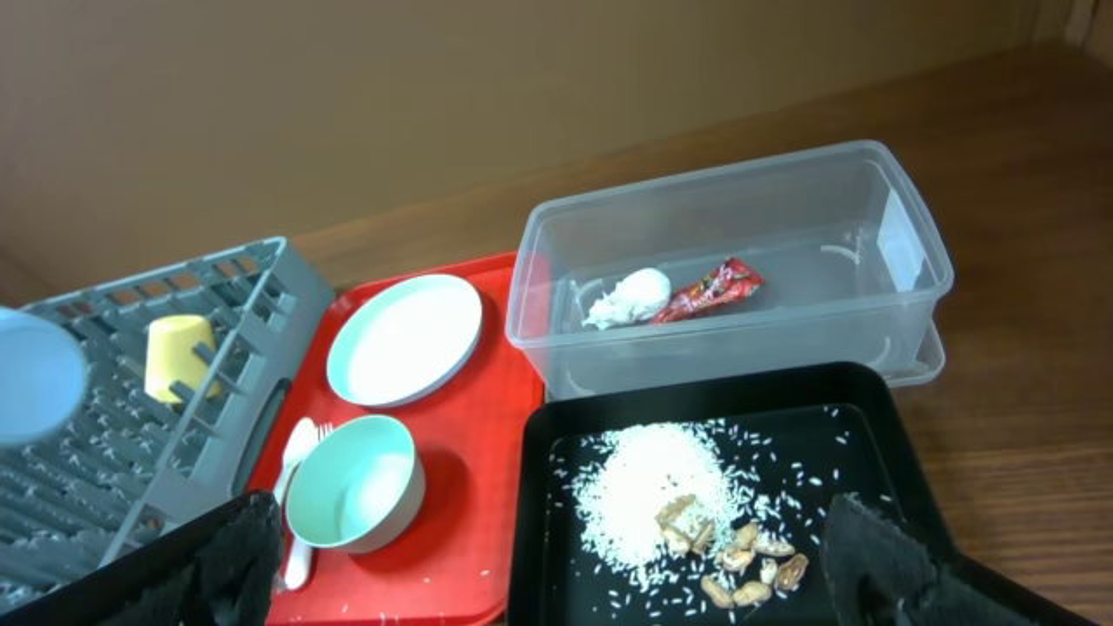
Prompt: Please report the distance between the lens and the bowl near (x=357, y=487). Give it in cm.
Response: 51.2 cm.

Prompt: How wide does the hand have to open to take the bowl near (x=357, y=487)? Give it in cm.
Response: 11.6 cm.

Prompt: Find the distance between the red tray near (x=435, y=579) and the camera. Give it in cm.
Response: 43.4 cm.

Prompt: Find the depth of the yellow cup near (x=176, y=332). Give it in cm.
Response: 60.1 cm.

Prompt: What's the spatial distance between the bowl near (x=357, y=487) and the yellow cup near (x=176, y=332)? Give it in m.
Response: 0.279 m.

